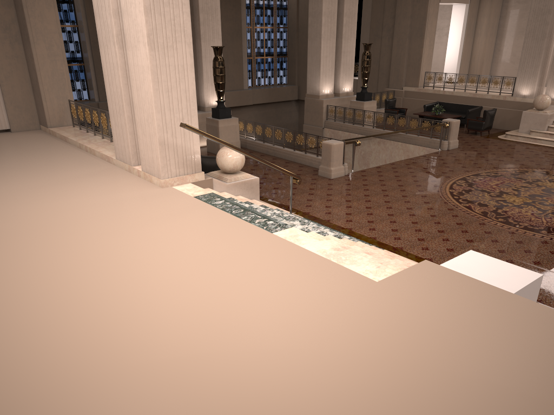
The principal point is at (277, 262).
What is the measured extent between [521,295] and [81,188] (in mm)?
6104

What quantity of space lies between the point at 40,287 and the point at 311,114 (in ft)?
48.4

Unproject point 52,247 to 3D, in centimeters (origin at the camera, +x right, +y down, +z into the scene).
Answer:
(-246, -16, 521)

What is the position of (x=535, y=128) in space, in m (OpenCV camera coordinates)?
(8.22, -4.25, 15.13)

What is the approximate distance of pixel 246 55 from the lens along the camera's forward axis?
22.3m

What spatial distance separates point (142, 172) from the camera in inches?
300

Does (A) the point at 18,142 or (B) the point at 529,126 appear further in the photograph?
(B) the point at 529,126

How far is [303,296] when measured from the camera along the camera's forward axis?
13.8 feet

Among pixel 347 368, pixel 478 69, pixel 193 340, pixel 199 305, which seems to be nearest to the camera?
pixel 347 368

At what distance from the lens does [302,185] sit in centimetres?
1072

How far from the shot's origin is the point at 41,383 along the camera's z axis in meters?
3.17

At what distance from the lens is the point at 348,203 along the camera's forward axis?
9.52 metres

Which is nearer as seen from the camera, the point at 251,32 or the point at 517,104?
the point at 517,104

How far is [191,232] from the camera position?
5.58 metres

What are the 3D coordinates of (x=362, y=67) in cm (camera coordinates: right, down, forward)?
(292, -663, 1624)

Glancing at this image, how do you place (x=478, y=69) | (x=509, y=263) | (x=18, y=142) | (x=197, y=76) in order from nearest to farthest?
(x=509, y=263) → (x=18, y=142) → (x=197, y=76) → (x=478, y=69)

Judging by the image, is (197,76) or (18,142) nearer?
(18,142)

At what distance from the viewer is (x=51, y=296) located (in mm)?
4218

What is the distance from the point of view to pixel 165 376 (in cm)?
323

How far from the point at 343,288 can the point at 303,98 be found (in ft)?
72.6

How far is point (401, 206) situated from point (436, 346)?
244 inches

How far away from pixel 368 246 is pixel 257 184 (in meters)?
2.68

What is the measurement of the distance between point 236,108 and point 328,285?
20472 mm
